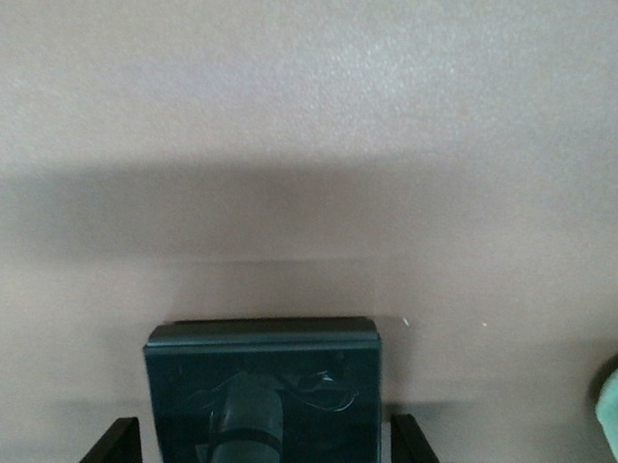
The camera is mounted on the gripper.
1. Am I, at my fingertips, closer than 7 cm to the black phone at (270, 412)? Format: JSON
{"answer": true}
